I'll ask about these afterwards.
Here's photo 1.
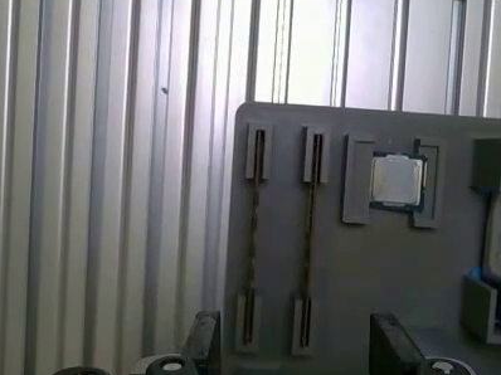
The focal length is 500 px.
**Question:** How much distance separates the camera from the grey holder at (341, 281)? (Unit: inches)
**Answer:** Around 13.1 inches.

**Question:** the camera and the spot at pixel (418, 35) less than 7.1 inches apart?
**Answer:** No

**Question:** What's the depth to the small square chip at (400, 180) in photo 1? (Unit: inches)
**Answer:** Roughly 12.6 inches from the viewpoint.

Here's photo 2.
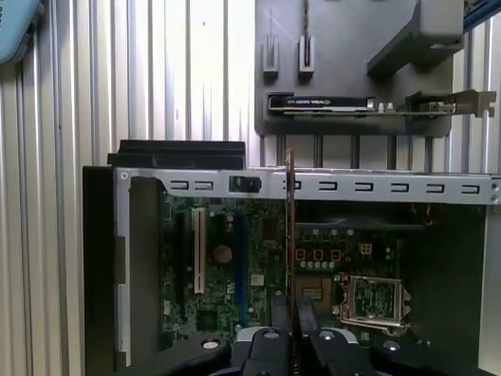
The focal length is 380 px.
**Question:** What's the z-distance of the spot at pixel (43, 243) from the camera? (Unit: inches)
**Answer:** About 16.2 inches from the camera.

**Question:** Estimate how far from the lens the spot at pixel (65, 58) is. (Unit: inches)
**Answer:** Estimated at 15.7 inches.

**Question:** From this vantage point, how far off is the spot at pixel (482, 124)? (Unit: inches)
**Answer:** Roughly 15.4 inches from the viewpoint.

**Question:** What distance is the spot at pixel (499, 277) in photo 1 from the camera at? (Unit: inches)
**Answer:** The depth is 12.1 inches.

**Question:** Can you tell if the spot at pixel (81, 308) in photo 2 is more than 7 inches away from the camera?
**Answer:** Yes

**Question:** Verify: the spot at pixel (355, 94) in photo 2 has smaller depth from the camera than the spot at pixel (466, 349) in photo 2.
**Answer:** No

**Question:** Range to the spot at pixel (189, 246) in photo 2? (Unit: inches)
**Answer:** That's 15.3 inches.

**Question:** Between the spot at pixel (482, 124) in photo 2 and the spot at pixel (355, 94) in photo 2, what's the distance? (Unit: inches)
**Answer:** Straight line: 5.6 inches.

